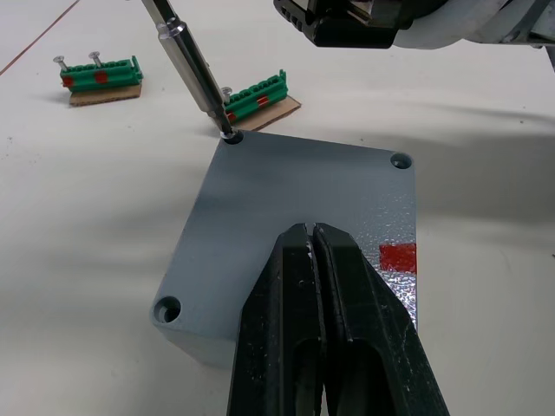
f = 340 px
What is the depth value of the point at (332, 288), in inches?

about 2.7 inches

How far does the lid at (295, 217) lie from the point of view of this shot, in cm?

about 10.6 centimeters

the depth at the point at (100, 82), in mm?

about 218 millimeters

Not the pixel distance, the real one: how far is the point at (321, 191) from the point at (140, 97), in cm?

about 16.7 centimeters

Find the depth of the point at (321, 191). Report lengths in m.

about 0.113 meters

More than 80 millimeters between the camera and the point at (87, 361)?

yes

